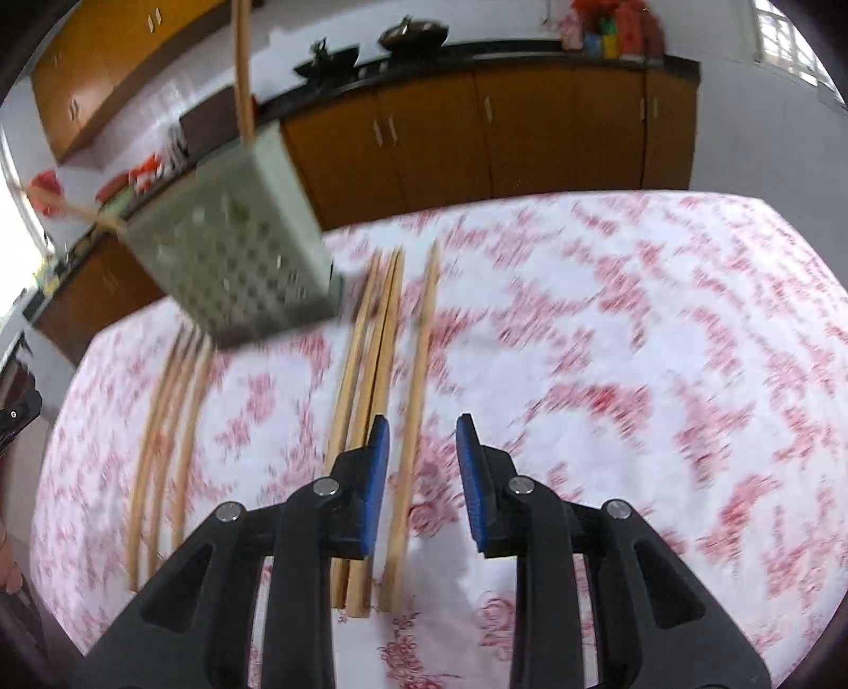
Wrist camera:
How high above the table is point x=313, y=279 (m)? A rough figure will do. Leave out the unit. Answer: 0.04
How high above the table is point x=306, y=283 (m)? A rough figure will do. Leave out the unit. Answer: 0.04
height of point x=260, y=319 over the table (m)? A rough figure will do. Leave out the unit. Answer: 0.02
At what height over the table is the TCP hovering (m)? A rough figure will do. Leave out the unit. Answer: 0.04
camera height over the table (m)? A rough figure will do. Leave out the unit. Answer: 0.16
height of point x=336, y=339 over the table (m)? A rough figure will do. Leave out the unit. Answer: 0.00
